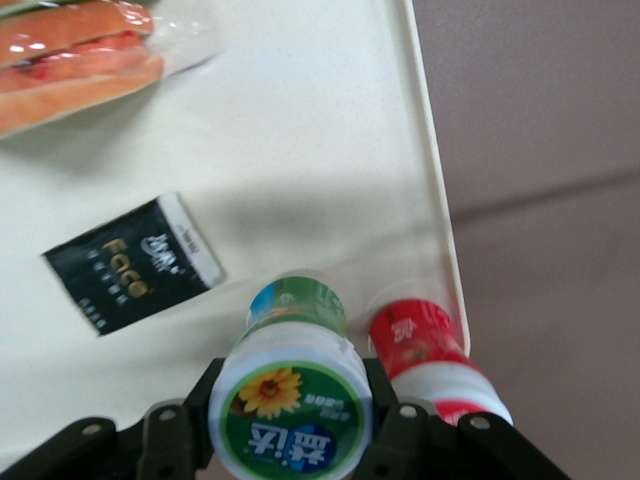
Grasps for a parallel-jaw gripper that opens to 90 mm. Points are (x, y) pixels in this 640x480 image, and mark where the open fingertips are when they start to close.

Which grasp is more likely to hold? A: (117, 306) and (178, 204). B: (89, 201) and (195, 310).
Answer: B

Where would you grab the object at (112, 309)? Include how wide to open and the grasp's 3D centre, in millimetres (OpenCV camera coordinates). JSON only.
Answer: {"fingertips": [[106, 198], [178, 314]], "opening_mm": 76, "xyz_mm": [-102, 10, 217]}

